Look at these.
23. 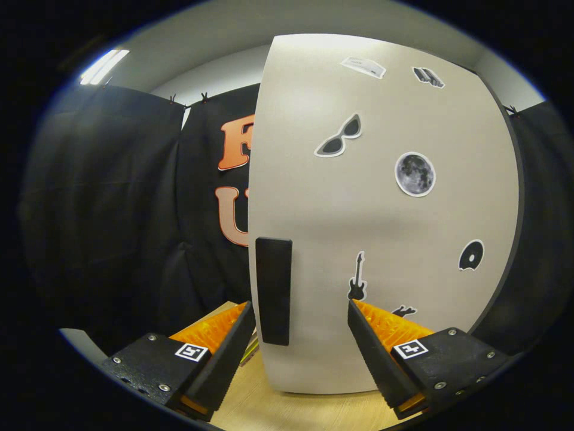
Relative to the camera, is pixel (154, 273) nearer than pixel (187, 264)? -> Yes
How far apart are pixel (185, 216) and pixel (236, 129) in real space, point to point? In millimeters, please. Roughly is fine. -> 581
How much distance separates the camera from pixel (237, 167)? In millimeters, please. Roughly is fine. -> 903
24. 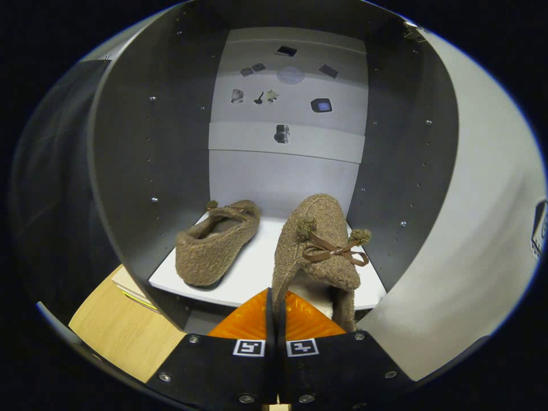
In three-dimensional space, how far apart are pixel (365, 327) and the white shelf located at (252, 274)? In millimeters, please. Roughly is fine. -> 214
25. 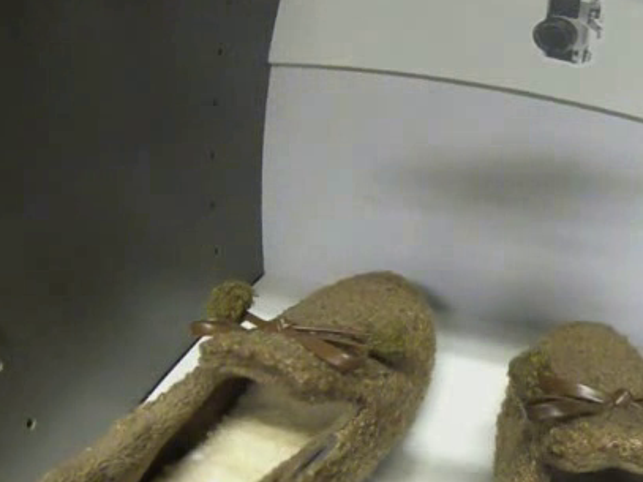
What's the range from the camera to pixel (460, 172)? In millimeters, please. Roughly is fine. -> 277
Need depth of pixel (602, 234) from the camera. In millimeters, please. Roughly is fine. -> 256
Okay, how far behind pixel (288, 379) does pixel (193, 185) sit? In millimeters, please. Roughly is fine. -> 109
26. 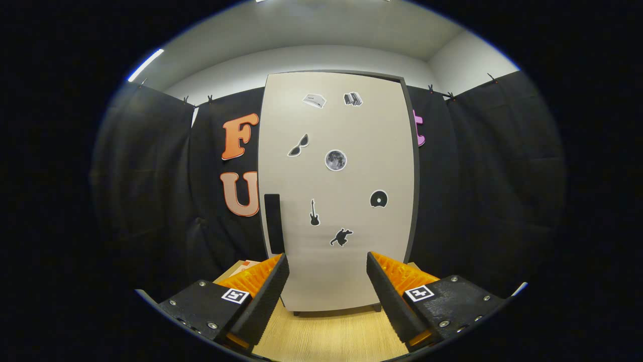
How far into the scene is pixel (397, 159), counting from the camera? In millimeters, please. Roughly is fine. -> 384
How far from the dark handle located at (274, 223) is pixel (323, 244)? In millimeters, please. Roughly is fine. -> 136
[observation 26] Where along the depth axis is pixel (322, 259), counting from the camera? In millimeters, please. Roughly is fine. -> 391
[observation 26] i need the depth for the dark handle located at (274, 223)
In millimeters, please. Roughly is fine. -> 350
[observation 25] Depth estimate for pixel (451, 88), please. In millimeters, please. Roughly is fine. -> 263
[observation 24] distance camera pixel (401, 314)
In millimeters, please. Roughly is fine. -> 146
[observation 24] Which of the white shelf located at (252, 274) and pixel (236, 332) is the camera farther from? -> white shelf located at (252, 274)
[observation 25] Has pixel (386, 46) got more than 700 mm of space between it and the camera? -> No
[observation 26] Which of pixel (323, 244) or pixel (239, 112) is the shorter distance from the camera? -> pixel (323, 244)
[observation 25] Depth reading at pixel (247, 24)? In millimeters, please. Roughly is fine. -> 264
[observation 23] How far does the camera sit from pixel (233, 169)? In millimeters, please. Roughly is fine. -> 909
